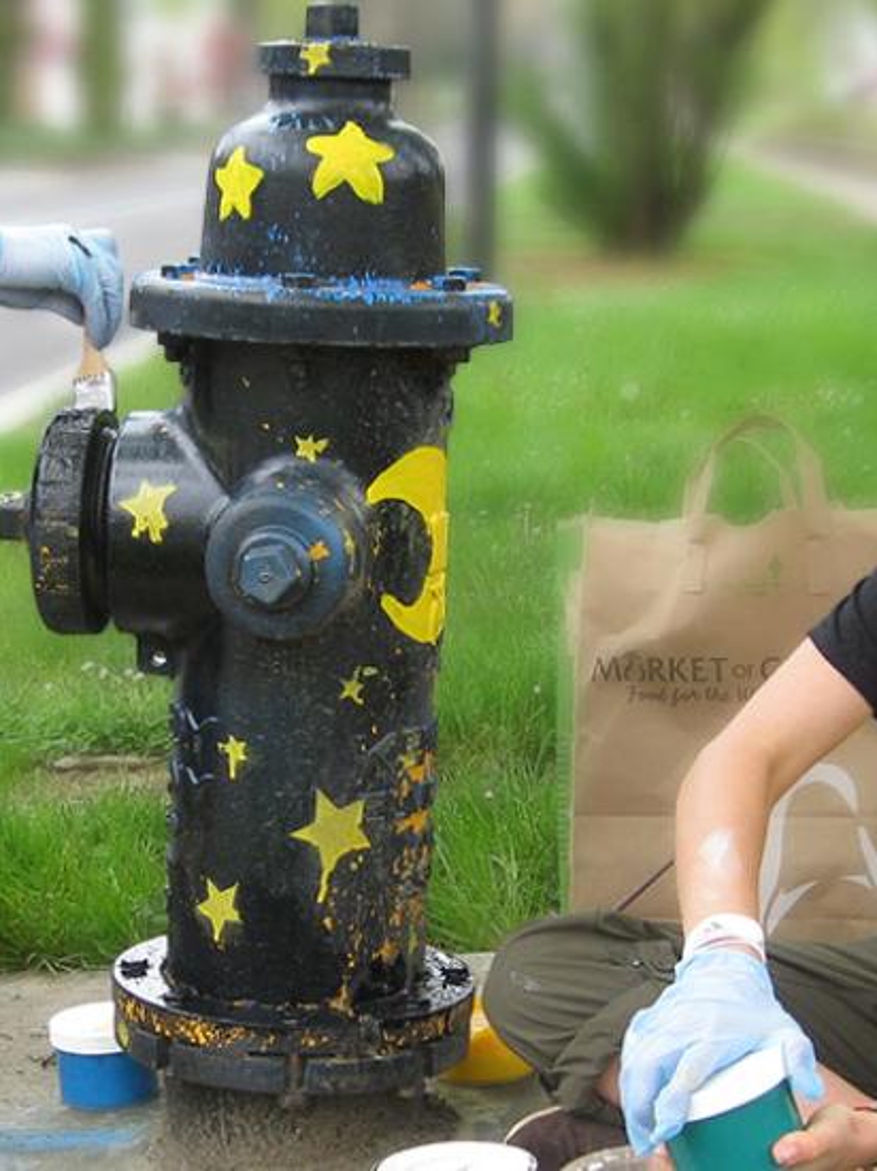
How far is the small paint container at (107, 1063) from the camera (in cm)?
296.3
